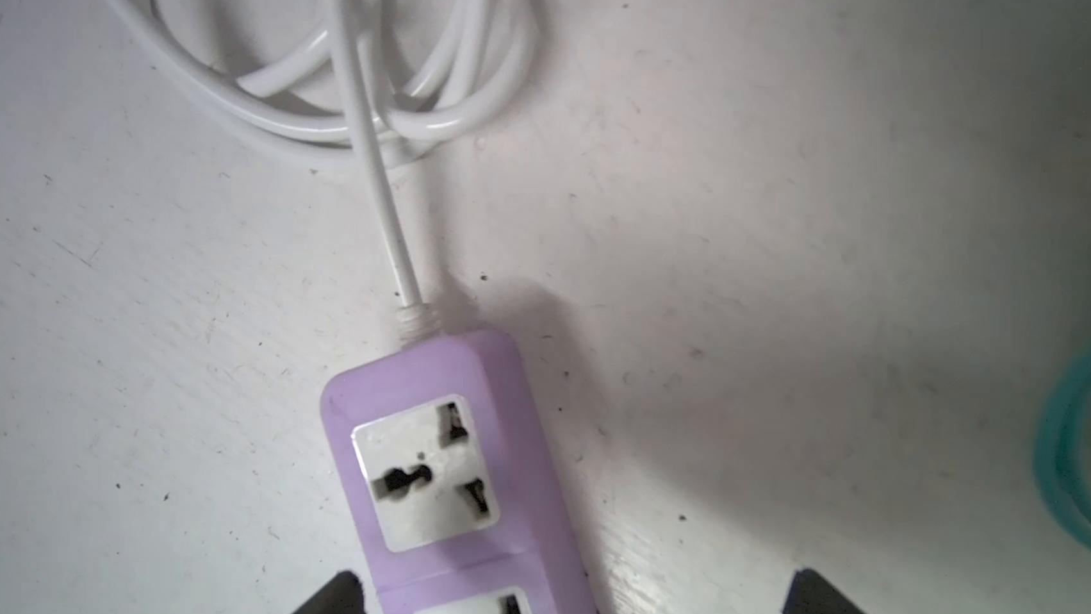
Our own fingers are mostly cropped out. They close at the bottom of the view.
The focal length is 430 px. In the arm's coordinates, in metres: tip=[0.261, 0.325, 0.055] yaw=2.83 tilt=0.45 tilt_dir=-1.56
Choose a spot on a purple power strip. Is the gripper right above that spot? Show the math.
Purple power strip: pixel (522, 553)
Spot straight below the gripper: (594, 506)
Gap right in the image: about -0.016 m
Gap up in the image: about -0.001 m
Image right, in the arm's axes = (cos(yaw), sin(yaw)) = (cos(2.83), sin(2.83)) = (-0.952, 0.307)
Image up, in the arm's axes = (-sin(yaw), cos(yaw)) = (-0.307, -0.952)
Move = gap right * image right + gap up * image up = -0.016 * (-0.952, 0.307) + (-0.001) * (-0.307, -0.952) = (0.016, -0.004) m
Target = tip + move = (0.261, 0.325) + (0.016, -0.004) = (0.277, 0.321) m
Distance to move = sqrt(0.016^2 + (-0.004)^2) = 0.016 m
Lined up (within 0.02 m)? 0.016 < 0.02, so yes
